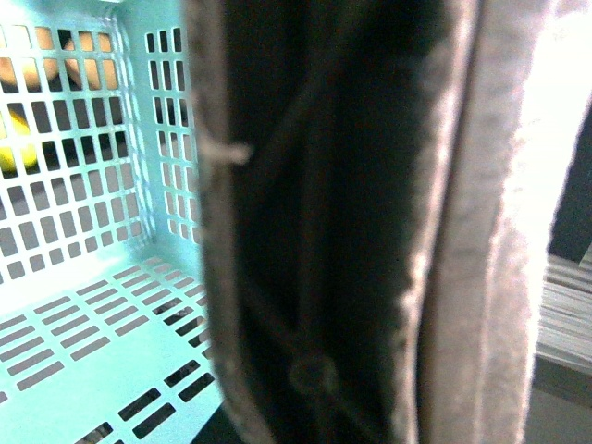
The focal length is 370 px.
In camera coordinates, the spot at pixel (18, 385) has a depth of 226 mm.
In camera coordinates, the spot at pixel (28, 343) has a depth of 252 mm.
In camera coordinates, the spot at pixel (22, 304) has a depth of 279 mm.
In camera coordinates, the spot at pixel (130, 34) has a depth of 273 mm.
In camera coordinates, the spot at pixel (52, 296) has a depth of 292 mm.
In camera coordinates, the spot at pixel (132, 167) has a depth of 317 mm.
